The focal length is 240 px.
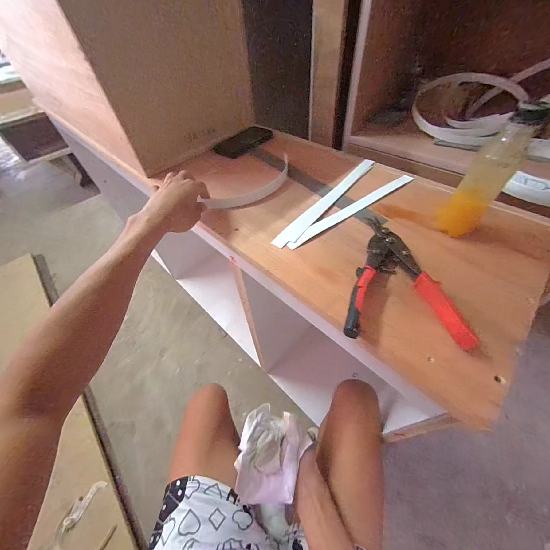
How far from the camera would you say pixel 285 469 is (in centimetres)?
43.2

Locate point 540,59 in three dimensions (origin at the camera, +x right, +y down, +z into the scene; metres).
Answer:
(0.774, -0.627, 0.689)

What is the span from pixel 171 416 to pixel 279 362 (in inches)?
21.08

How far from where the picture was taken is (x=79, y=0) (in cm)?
36.2

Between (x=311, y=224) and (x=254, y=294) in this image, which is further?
(x=254, y=294)

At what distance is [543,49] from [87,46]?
1148mm

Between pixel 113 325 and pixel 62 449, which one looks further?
pixel 62 449

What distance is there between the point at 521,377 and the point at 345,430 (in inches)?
43.55

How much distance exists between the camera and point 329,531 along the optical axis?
0.376 m

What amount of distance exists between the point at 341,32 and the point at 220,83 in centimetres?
34.2

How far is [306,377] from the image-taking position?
3.525 ft

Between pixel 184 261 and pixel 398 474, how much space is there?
1.591 metres

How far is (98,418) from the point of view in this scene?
1.077 metres

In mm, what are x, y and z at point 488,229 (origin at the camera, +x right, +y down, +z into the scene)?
(347, -74, 386)

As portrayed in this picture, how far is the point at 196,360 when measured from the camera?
3.883 feet

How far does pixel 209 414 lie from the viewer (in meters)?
0.636

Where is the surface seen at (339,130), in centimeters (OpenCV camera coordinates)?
(21.1, -47.5, 77.8)

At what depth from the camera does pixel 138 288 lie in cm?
139.2

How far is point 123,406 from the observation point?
3.632ft

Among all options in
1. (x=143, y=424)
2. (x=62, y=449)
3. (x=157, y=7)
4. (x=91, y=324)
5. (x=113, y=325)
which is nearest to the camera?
(x=91, y=324)

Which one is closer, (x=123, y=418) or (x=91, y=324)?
(x=91, y=324)

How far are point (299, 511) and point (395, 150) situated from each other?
3.118 feet

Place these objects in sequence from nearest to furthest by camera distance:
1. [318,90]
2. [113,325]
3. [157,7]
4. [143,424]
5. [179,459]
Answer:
1. [113,325]
2. [157,7]
3. [179,459]
4. [318,90]
5. [143,424]
